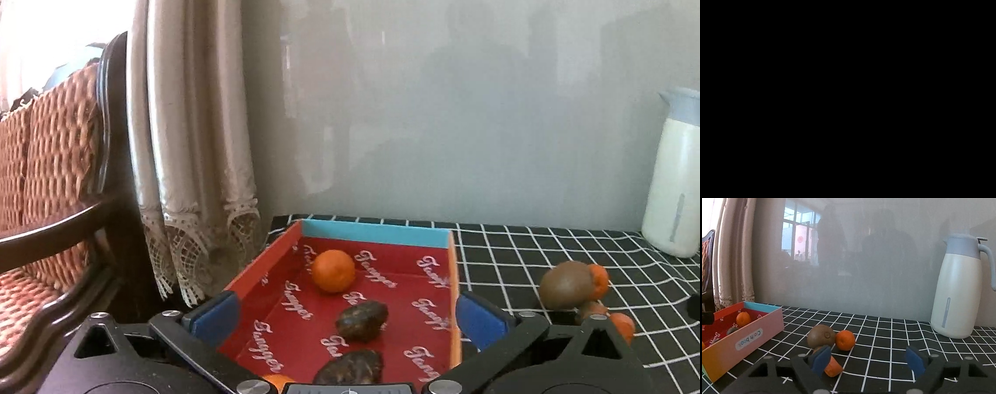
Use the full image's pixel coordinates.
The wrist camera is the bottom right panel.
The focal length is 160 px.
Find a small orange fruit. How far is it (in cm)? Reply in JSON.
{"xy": [845, 339], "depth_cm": 28.9}
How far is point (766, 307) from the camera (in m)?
0.349
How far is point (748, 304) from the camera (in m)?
0.361
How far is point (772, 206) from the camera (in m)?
0.470
